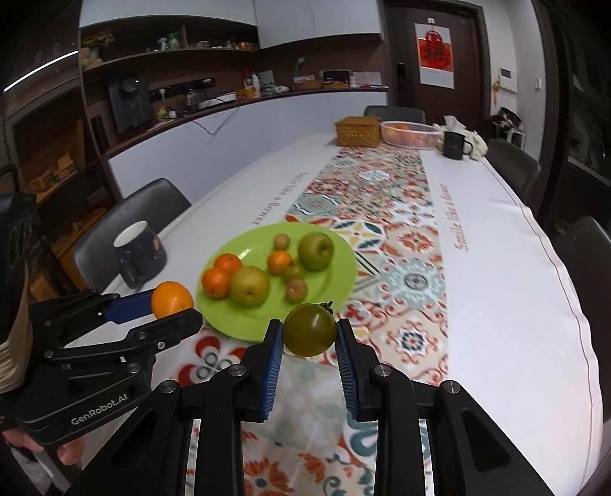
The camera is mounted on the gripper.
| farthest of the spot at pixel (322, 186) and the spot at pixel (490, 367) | the spot at pixel (322, 186) |
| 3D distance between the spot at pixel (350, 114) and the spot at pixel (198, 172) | 51 inches |
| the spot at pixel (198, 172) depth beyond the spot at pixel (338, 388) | 36 inches |
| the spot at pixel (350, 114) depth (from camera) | 65 inches |
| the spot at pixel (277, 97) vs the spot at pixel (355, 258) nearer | the spot at pixel (355, 258) |
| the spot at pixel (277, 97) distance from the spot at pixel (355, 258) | 77 inches |
